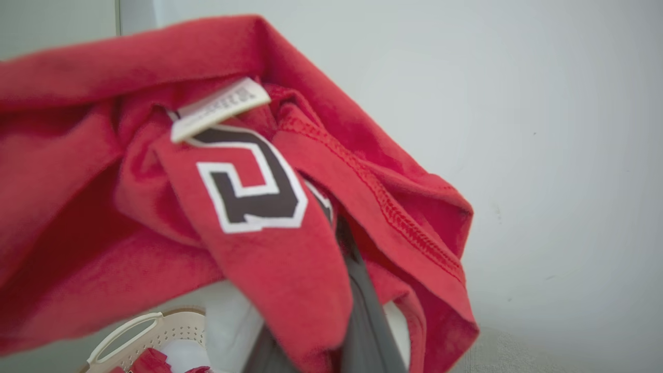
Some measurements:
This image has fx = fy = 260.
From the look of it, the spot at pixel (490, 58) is 42.7 centimeters from the camera.
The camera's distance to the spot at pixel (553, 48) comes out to 39.0 centimeters.
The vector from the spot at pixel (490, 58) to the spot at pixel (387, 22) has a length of 19.0 centimeters.
